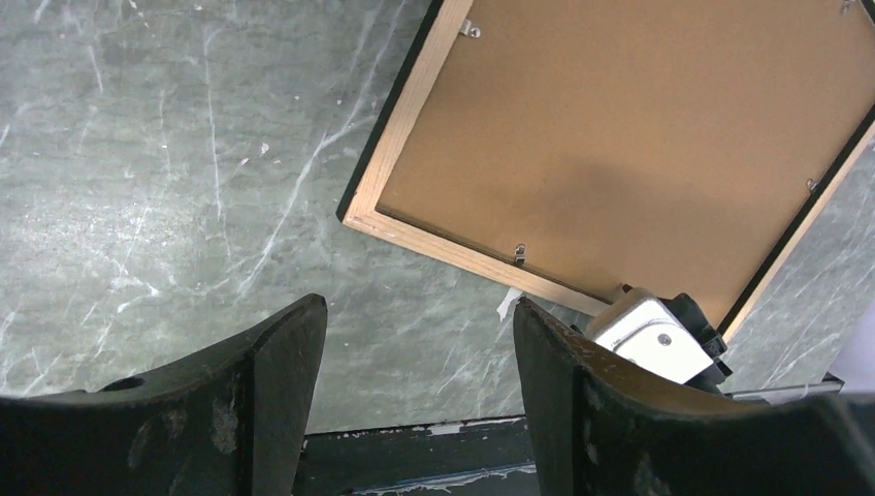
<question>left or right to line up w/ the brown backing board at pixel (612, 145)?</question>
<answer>right</answer>
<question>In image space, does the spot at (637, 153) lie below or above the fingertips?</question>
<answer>above</answer>
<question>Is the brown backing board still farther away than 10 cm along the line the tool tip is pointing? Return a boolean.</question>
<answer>true</answer>
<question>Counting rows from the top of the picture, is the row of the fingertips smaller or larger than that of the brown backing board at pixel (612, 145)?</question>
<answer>larger</answer>
